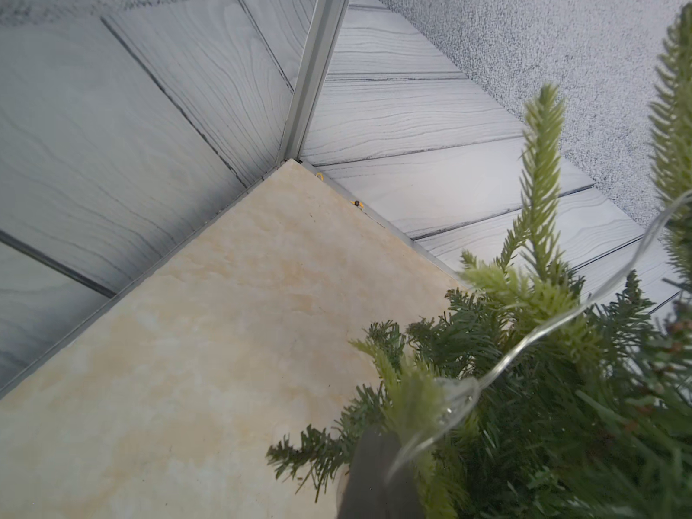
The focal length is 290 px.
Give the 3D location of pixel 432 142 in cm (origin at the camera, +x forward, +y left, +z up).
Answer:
(44.6, -13.6, 16.7)

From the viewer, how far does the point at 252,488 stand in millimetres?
269

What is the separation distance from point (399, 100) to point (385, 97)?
22mm

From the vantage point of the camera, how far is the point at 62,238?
0.241 metres

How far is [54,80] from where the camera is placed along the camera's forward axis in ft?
0.612

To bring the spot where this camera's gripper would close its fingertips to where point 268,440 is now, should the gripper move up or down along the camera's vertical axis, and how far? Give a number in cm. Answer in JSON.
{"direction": "down", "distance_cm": 11.7}

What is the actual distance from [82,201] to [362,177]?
37.7 centimetres

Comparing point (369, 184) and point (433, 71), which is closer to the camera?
point (433, 71)

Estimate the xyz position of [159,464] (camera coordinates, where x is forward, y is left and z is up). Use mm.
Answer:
(256, 160, -165)

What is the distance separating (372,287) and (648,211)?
422mm

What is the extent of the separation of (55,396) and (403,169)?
0.477 meters

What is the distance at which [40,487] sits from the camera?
22.6 centimetres

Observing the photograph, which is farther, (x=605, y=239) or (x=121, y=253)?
(x=605, y=239)

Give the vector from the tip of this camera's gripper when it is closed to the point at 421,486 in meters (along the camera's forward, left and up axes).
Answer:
(0.028, -0.025, -0.037)

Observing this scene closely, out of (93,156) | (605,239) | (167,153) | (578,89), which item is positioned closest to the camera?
(93,156)

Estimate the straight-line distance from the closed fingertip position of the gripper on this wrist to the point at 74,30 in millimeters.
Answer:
253

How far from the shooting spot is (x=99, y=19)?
0.191 metres

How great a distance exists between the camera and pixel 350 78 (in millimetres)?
424

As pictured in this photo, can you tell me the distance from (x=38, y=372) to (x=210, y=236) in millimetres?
193

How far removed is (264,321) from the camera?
1.178ft

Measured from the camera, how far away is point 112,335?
11.54 inches

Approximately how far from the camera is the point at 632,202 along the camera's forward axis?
1.297 ft

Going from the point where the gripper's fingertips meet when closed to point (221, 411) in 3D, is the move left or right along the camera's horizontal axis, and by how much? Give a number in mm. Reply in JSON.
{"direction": "left", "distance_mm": 131}

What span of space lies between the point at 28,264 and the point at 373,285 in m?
0.360

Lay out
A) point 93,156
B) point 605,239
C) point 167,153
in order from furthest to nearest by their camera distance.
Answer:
1. point 605,239
2. point 167,153
3. point 93,156

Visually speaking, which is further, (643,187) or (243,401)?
(643,187)

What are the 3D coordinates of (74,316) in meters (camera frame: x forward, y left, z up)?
(0.288, 0.250, -0.050)
